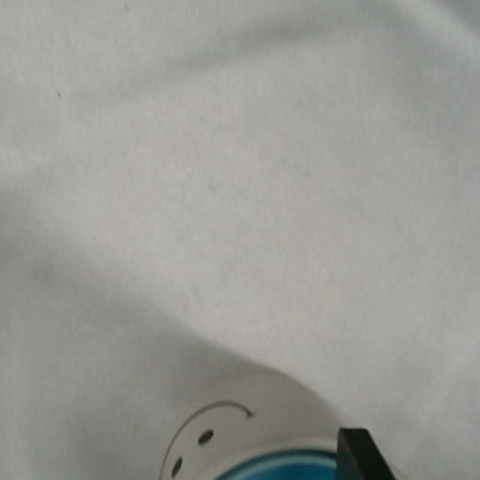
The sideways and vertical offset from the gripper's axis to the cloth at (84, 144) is 4 cm to the left and 9 cm up.
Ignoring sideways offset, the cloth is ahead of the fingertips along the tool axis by 10 cm.
